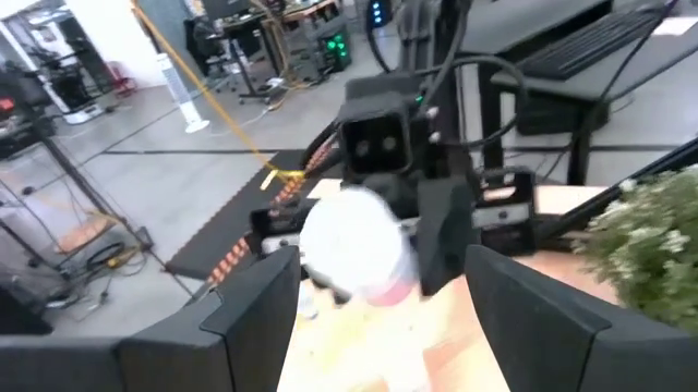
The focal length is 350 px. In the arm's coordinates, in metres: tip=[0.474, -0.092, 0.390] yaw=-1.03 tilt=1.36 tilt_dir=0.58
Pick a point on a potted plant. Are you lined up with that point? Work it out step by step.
Potted plant: at (638, 249)
Where the gripper would land if lowered straight down: (390, 287)
Error right in the image: about 0.233 m
Error up in the image: about 0.178 m
Image right, in the arm's axes = (cos(yaw), sin(yaw)) = (cos(-1.03), sin(-1.03)) = (0.515, -0.857)
Image up, in the arm's axes = (-sin(yaw), cos(yaw)) = (0.857, 0.515)
Move = error right * image right + error up * image up = 0.233 * (0.515, -0.857) + 0.178 * (0.857, 0.515) = (0.273, -0.108) m
Target = tip + move = (0.474, -0.092) + (0.273, -0.108) = (0.747, -0.200) m
Distance to move = sqrt(0.273^2 + (-0.108)^2) = 0.294 m
Lined up (within 0.02 m)? 0.294 >= 0.02, so no
